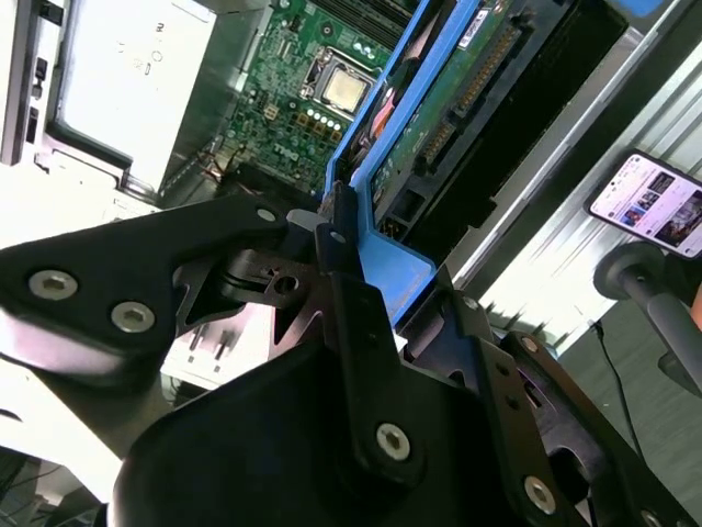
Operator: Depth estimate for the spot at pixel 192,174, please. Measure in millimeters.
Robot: 393 mm
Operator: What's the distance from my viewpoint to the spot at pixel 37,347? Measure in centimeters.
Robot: 6.4 cm
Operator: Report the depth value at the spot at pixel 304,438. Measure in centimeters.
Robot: 6.8 cm
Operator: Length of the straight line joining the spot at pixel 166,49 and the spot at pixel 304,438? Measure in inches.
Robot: 11.1 in
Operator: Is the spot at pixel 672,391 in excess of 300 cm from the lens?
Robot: nope
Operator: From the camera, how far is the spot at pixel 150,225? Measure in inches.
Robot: 3.5 in
